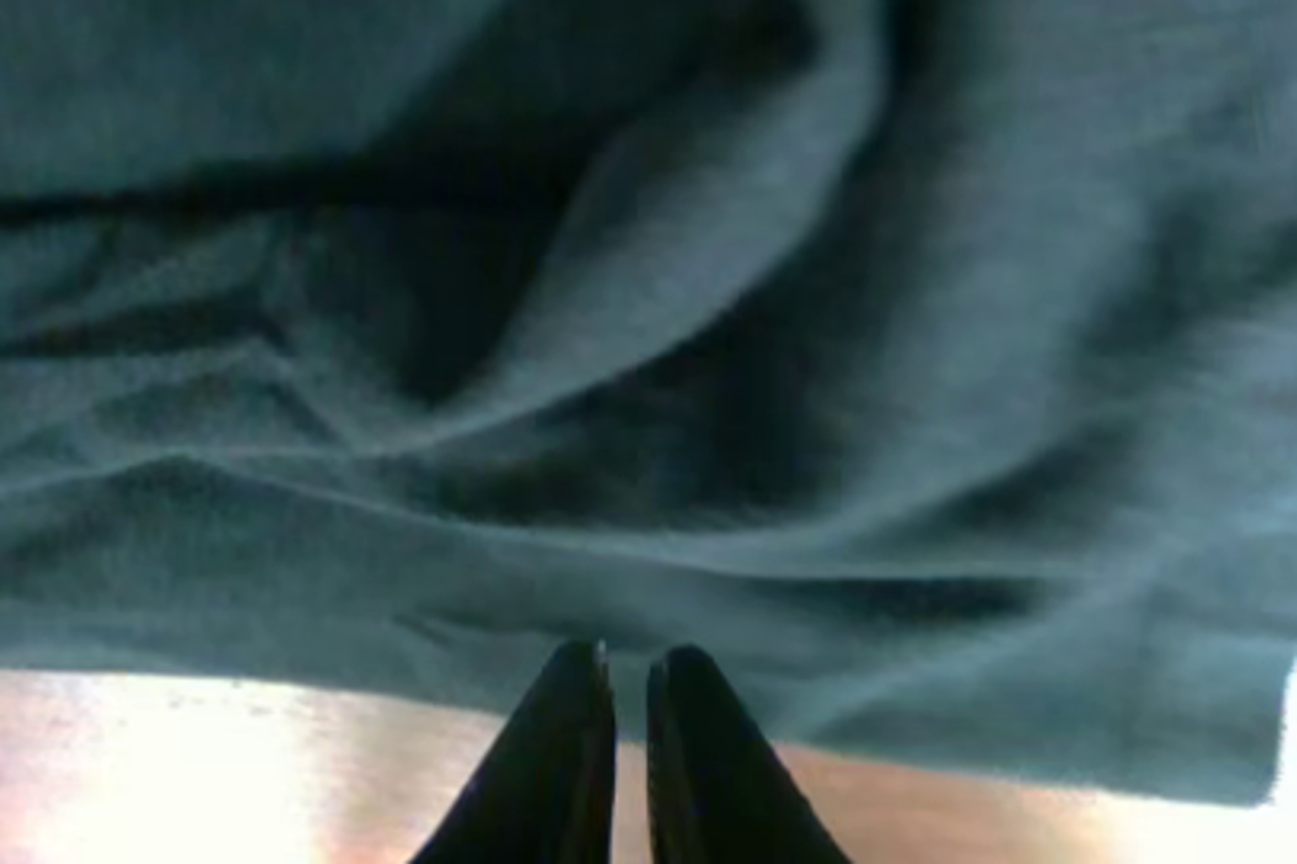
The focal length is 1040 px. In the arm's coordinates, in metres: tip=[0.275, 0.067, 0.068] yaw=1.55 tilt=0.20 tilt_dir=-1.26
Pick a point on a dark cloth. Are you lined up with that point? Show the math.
Dark cloth: pixel (441, 205)
Spot straight below the gripper: (721, 327)
Gap right in the image ≈ -0.046 m
Gap up in the image ≈ 0.013 m
Image right, in the arm's axes = (cos(yaw), sin(yaw)) = (cos(1.55), sin(1.55)) = (0.021, 1.000)
Image up, in the arm's axes = (-sin(yaw), cos(yaw)) = (-1.000, 0.021)
Move = gap right × image right + gap up × image up = -0.046 × (0.021, 1.000) + 0.013 × (-1.000, 0.021) = (-0.014, -0.046) m
Target = tip + move = (0.275, 0.067) + (-0.014, -0.046) = (0.261, 0.021) m
Length of the move = √((-0.014)² + (-0.046)²) = 0.048 m
Lined up (within 0.02 m)? 0.048 ≥ 0.02, so no
